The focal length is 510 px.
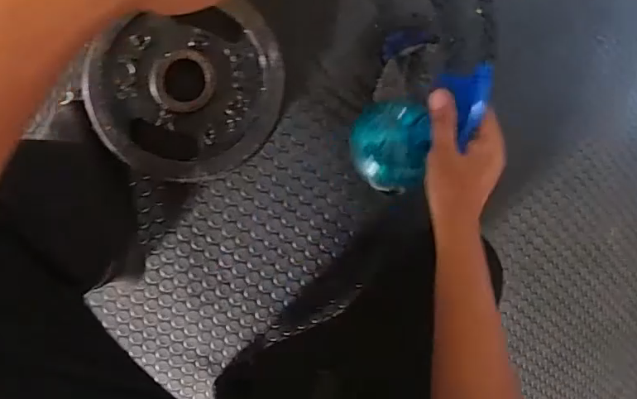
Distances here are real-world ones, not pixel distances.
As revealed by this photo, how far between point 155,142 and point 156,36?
0.13 m

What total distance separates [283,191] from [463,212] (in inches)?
10.99

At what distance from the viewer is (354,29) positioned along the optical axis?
0.65 m

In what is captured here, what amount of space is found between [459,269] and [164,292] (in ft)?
1.33

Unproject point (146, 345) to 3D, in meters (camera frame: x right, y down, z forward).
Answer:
(-0.241, 0.217, 0.688)

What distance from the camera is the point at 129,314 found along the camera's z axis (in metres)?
0.67

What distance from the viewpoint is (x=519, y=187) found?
2.494ft

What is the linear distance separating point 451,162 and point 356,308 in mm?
279

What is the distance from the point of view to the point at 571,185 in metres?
0.79

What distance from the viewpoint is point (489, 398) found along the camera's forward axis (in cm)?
40.1

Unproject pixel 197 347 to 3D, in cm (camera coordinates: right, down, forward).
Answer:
(-16.9, 21.7, 70.6)

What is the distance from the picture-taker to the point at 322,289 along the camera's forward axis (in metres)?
0.73

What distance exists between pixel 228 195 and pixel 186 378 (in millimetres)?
290

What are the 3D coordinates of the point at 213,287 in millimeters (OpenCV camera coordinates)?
(-141, 123, 687)

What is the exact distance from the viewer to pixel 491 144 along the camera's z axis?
18.85 inches

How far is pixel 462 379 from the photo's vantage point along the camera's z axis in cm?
41.4

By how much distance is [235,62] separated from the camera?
581 mm
